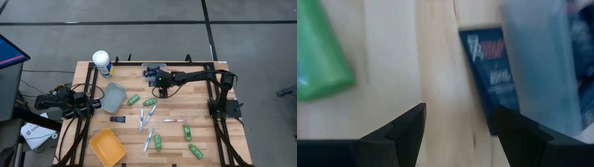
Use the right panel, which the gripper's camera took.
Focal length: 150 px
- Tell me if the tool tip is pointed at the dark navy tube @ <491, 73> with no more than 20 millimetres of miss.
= No.
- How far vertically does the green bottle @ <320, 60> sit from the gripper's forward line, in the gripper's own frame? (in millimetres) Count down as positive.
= -35
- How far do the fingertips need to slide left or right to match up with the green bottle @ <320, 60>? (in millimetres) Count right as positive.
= -95
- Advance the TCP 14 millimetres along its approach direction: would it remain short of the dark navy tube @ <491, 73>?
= Yes.
